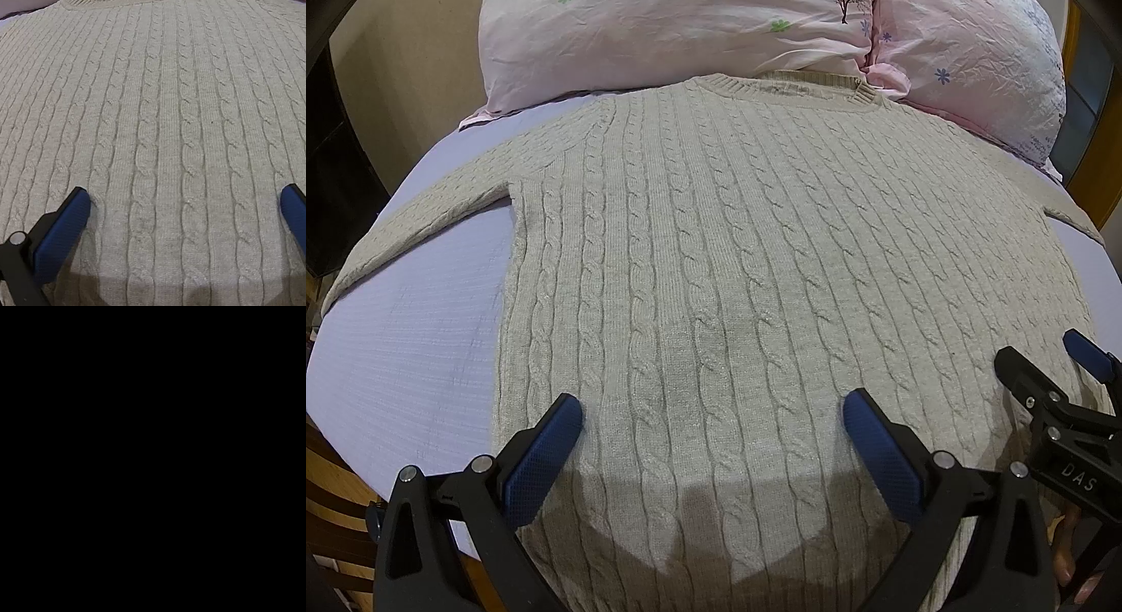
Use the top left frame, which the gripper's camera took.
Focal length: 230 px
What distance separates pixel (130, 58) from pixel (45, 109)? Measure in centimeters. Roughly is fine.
approx. 9 cm
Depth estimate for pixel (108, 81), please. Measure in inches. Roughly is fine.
approx. 7 in
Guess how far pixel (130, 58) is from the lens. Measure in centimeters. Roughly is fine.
approx. 20 cm
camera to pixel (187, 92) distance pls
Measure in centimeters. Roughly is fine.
approx. 16 cm
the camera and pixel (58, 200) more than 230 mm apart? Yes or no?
no
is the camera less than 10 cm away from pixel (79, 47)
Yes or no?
no
